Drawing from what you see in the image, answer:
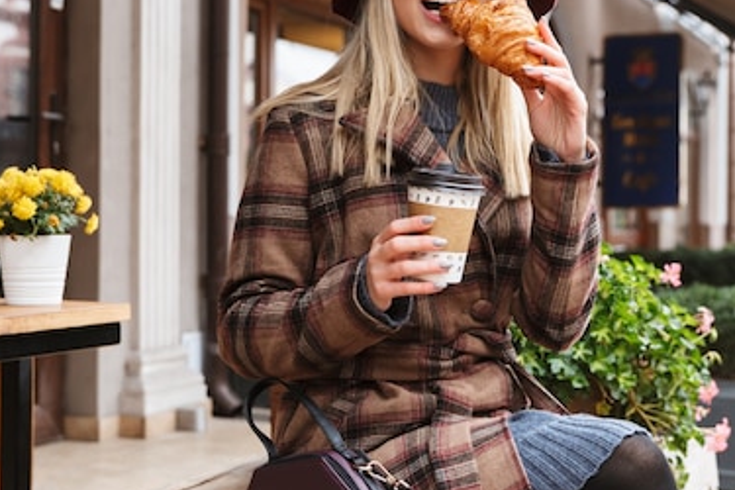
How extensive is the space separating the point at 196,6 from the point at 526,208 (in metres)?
5.42

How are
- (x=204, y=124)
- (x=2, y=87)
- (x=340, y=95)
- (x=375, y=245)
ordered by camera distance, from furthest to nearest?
(x=204, y=124), (x=2, y=87), (x=340, y=95), (x=375, y=245)

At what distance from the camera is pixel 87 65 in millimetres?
6463

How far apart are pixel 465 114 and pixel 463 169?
0.48 feet

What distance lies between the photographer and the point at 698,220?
72.6 feet

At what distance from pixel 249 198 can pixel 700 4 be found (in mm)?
13548

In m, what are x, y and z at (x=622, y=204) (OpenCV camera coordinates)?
(2.90, -0.46, 13.98)

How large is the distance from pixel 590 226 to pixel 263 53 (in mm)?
7545

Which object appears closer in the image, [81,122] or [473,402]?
[473,402]

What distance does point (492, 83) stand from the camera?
2.28 m

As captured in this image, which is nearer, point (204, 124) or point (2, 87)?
point (2, 87)

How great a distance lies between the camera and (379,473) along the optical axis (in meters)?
1.93

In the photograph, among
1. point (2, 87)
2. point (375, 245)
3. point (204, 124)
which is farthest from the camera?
point (204, 124)

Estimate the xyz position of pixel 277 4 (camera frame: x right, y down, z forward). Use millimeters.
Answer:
(-699, -1864, 9620)

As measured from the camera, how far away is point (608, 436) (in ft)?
6.54

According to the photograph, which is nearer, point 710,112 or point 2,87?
point 2,87

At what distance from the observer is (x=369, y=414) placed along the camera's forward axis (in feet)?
6.68

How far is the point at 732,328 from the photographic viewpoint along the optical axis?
21.5 ft

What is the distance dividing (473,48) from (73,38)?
4.88m

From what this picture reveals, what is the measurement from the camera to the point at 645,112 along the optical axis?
1381 centimetres

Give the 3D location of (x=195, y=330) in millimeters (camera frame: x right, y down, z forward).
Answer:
(-1026, 507, 7448)

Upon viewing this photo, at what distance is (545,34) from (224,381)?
560 centimetres

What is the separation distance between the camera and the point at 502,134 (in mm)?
2223
